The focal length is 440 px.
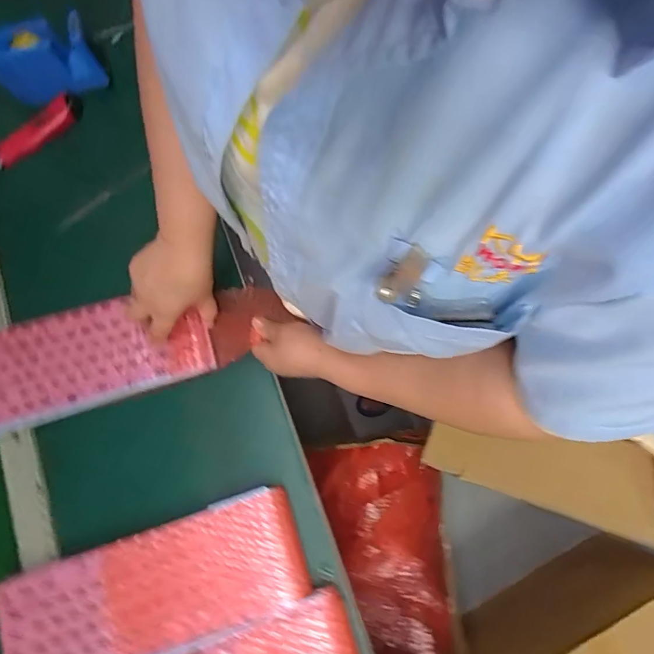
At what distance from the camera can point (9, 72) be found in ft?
1.993

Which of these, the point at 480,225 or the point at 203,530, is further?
the point at 203,530

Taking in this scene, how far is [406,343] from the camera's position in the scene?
0.814ft

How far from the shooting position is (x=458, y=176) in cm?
16.6

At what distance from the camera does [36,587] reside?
19.47 inches

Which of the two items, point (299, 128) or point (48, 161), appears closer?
point (299, 128)

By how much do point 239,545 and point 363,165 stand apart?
16.91 inches

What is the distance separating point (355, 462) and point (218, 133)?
82.3 cm

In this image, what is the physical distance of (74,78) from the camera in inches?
25.16

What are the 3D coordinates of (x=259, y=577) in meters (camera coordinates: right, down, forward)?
(-0.070, 0.266, 0.467)

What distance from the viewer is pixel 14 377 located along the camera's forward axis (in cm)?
57.1

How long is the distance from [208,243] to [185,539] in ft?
1.062

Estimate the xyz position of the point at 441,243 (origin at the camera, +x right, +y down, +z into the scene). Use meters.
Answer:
(0.050, -0.036, 0.187)

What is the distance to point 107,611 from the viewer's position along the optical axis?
0.480 meters

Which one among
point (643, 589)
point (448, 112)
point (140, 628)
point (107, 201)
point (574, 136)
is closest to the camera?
point (574, 136)

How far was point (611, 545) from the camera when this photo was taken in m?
0.955

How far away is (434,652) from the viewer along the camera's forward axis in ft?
2.761

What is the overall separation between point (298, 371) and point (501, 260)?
322 millimetres

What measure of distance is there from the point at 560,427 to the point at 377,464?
80.4 cm

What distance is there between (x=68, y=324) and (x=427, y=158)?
54.8cm

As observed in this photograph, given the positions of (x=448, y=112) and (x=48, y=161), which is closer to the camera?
(x=448, y=112)

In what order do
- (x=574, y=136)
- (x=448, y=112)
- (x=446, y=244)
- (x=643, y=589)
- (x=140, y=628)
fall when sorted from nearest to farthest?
(x=574, y=136) → (x=448, y=112) → (x=446, y=244) → (x=140, y=628) → (x=643, y=589)

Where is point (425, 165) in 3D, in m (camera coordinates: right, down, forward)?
(0.038, -0.063, 0.170)
